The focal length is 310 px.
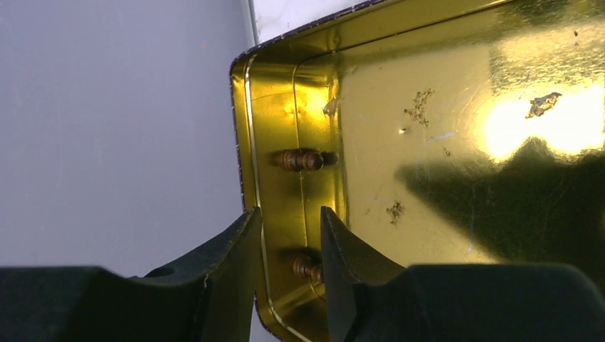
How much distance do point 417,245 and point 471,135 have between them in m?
0.063

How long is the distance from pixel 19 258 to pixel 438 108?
256mm

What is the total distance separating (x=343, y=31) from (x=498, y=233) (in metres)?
0.114

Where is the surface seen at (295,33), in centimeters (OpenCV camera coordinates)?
(-0.4, -6.4, 14.0)

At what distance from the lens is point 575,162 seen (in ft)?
0.365

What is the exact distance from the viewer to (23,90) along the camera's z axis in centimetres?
19.3

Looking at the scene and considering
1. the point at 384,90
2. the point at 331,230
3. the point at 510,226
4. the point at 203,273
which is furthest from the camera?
the point at 384,90

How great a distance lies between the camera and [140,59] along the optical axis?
0.780 feet

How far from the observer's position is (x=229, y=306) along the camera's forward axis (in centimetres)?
7.8

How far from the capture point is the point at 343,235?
10.4cm

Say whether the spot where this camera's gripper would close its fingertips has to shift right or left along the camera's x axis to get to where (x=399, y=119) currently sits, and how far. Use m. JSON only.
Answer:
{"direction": "right", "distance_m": 0.056}

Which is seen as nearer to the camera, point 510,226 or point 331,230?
point 331,230

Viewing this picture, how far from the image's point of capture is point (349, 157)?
18.7 cm

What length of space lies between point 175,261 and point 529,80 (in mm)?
139

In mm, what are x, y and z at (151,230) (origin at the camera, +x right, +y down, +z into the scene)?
(-119, 43, 239)

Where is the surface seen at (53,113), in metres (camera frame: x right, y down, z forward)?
(-0.166, -0.040, 0.202)

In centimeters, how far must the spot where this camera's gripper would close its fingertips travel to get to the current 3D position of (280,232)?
6.0

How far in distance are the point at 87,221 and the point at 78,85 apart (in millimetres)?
94

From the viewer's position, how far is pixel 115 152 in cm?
22.4

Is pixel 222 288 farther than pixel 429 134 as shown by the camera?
No

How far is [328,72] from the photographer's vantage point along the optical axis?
186 millimetres

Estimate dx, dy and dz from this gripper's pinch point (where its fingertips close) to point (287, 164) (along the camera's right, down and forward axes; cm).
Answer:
(-0.5, -2.6, 5.1)

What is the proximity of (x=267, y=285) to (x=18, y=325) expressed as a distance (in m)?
0.181

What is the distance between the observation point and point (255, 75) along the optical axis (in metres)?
0.179

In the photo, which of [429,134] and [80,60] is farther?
[80,60]

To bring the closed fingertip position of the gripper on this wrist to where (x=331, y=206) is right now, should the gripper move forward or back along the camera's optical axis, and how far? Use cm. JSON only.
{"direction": "forward", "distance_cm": 5.4}

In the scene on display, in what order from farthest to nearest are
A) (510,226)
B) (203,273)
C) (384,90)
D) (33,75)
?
(33,75), (384,90), (510,226), (203,273)
